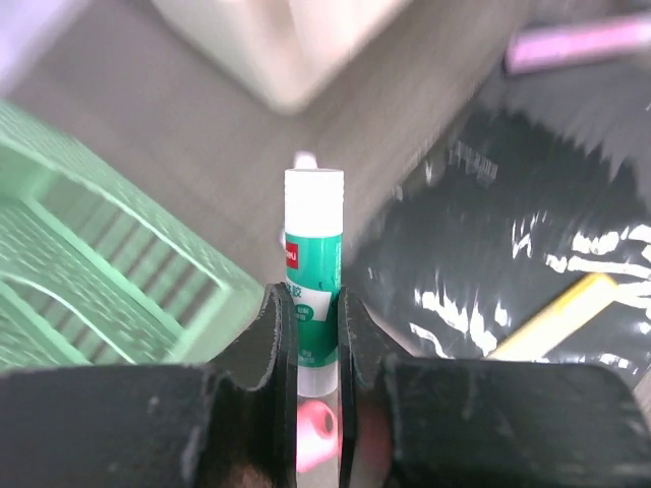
How far does the glue stick near column 314, row 219 sit from the spot at column 579, row 324 in mm? Number only. (Use 'N/A' if it's out of view.) 273
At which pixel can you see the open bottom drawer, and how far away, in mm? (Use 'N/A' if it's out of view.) N/A
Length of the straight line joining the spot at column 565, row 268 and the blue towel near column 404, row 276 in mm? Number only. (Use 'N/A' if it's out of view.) N/A
How far from the spot at column 364, row 123 is the spot at column 239, row 281 in mm? Number only. 183
How much extra depth does the spot at column 137, row 182 have over the spot at column 509, row 277 in mm? Number only. 64
